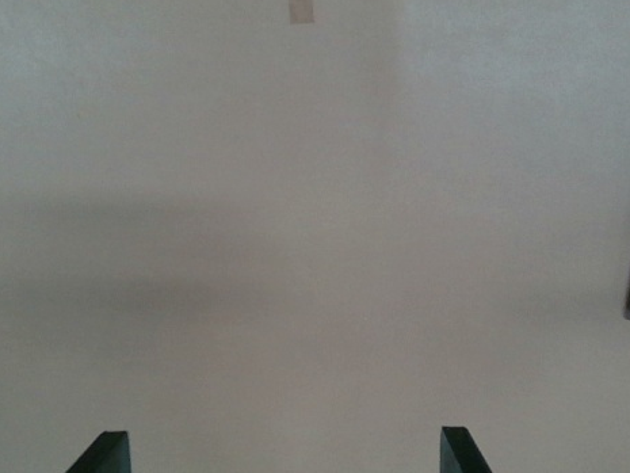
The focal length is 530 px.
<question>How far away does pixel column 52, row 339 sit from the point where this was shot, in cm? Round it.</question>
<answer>60 centimeters.</answer>
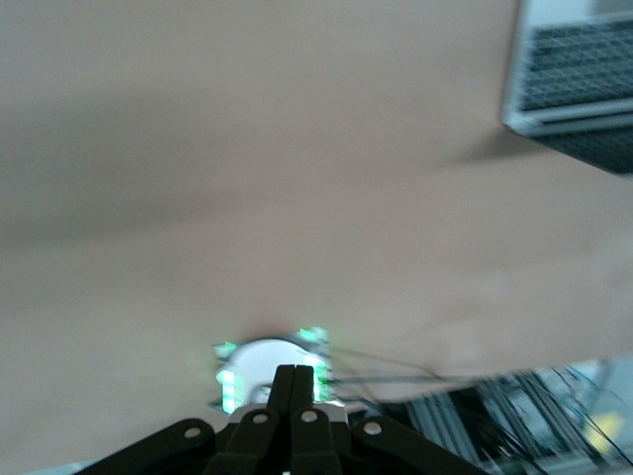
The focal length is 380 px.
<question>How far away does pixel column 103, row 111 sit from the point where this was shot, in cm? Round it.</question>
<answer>44 centimeters.</answer>
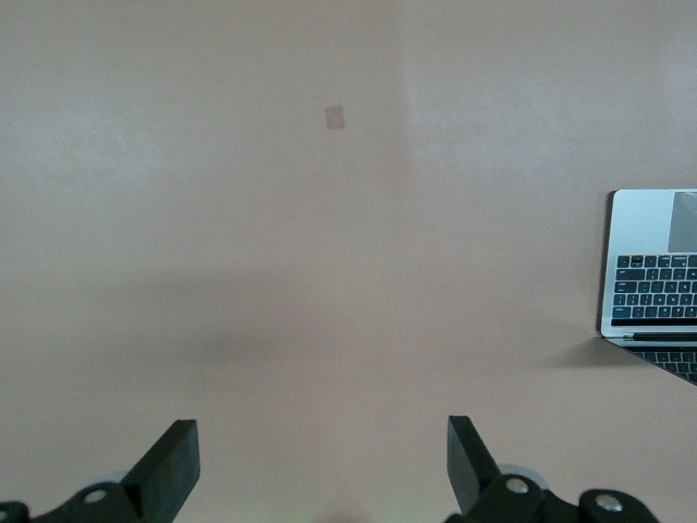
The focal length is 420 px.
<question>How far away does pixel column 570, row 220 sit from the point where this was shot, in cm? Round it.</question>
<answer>59 centimeters.</answer>
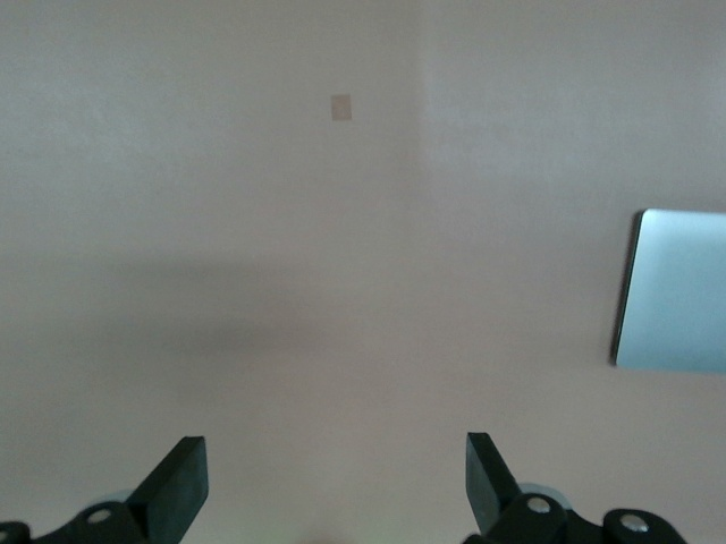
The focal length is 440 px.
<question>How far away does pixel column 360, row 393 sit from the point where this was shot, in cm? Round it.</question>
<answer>60 centimeters.</answer>
